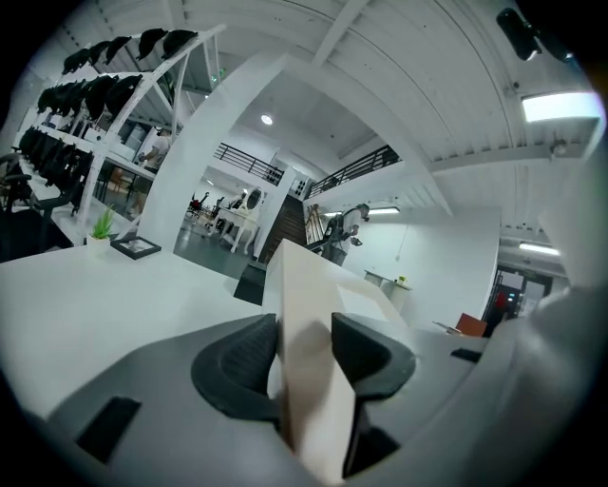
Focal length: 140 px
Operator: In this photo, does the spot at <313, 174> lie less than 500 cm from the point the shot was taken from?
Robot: No
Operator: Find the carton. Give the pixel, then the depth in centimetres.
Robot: <311, 284>, 13 cm
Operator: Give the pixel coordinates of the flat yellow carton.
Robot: Not in frame
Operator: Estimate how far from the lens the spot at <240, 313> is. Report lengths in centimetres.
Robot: 36 cm
